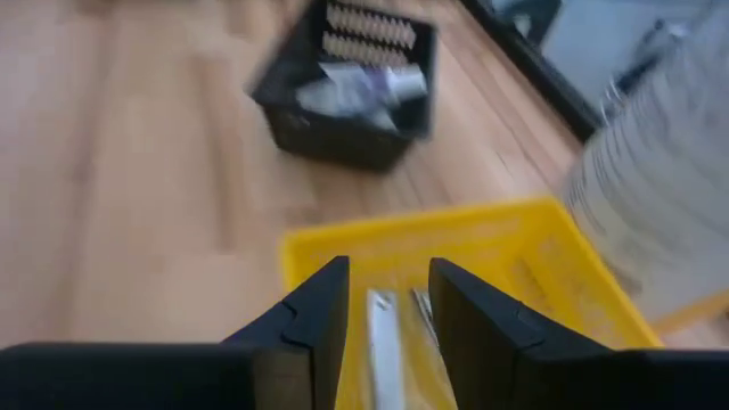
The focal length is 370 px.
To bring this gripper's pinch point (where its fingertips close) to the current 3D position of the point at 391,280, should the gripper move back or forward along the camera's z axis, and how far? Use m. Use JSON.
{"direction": "forward", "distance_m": 0.101}

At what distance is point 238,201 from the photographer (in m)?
0.238

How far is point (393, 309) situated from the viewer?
193 millimetres

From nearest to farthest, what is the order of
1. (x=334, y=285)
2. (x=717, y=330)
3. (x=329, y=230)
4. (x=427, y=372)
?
(x=334, y=285)
(x=329, y=230)
(x=427, y=372)
(x=717, y=330)

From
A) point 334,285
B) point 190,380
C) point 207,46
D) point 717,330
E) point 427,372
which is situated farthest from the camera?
point 207,46

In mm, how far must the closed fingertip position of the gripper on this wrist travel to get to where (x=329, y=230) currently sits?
65

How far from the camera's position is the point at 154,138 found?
257mm

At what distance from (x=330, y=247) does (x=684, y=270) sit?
161 millimetres

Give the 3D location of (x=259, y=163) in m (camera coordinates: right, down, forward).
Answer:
(-0.072, -0.031, 0.260)

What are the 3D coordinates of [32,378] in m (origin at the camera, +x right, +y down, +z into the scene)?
(-0.030, 0.016, 0.034)

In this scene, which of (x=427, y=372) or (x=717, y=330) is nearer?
(x=427, y=372)

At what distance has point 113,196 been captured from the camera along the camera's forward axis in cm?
22.4

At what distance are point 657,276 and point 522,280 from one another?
67 millimetres

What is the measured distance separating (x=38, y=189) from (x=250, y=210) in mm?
124

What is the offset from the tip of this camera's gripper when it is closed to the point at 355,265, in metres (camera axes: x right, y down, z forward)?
(-0.014, 0.012, 0.081)

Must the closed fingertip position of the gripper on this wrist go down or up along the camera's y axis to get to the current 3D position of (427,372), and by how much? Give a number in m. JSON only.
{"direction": "down", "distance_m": 0.067}

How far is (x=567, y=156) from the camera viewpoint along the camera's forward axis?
322 mm

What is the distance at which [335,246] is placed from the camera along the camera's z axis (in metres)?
0.173

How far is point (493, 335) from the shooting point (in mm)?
67

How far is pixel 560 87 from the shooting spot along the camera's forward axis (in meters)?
0.359

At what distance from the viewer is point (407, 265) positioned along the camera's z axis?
20.6cm

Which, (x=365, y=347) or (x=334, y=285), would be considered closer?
(x=334, y=285)

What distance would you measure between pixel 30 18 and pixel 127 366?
42.0 centimetres

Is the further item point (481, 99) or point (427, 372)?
point (481, 99)

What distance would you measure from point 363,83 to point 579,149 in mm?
207

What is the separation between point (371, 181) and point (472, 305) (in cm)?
19.6

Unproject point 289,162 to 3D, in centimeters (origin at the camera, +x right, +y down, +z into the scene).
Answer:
(-5.1, -3.2, 26.5)
